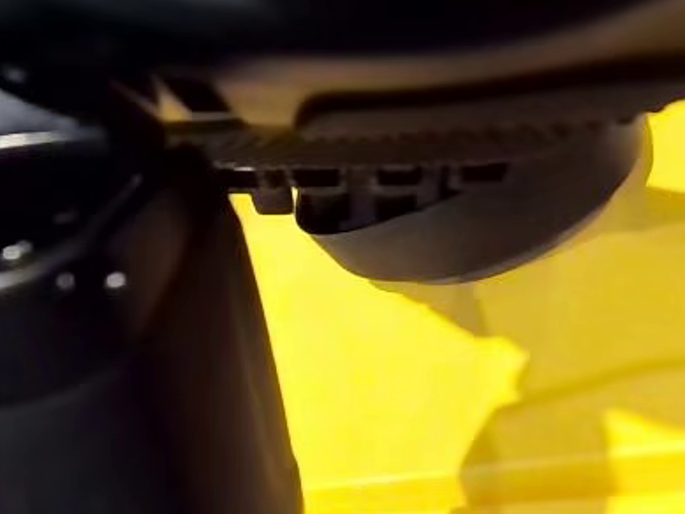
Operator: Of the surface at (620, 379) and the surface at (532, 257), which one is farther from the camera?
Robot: surface at (532, 257)
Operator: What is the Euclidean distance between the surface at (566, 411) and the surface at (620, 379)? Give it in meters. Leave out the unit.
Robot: 0.035
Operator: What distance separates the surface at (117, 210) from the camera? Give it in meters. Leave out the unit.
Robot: 0.052
